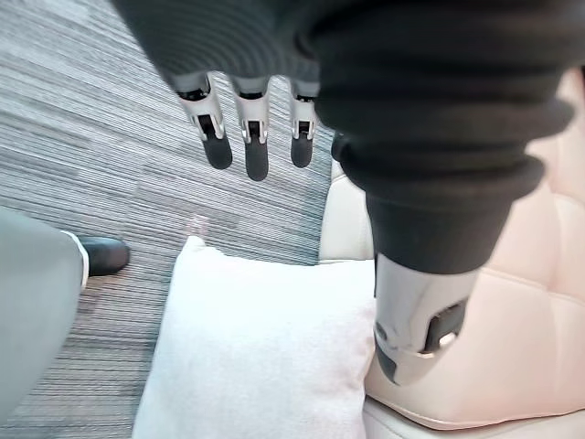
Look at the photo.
Which one is farther, camera-wise: the white cushion at (266, 352) or point (39, 390)? Answer in JSON. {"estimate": "point (39, 390)"}
Now find how far the white cushion at (266, 352) is from point (202, 268). [cm] Answer in JSON. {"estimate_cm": 19.6}
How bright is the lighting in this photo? The lighting is bright, with some pale areas looking washed out.
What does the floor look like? Grey with fine streaky lines
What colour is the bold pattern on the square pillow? There's no bold pattern; it's plain white.
